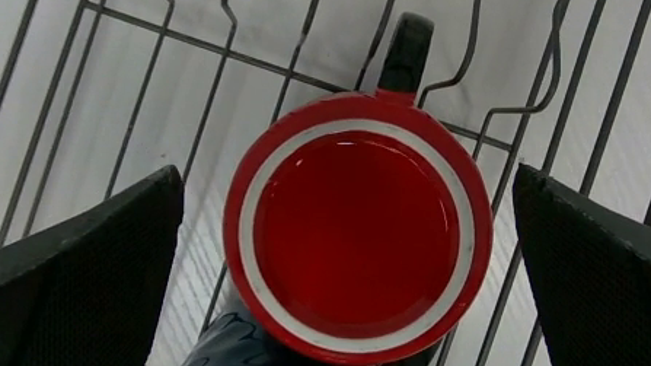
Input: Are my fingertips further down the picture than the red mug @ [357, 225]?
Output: No.
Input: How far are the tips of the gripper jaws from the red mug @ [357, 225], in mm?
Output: The red mug @ [357, 225] is 24 mm away.
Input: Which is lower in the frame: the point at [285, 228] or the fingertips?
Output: The point at [285, 228] is lower in the frame.
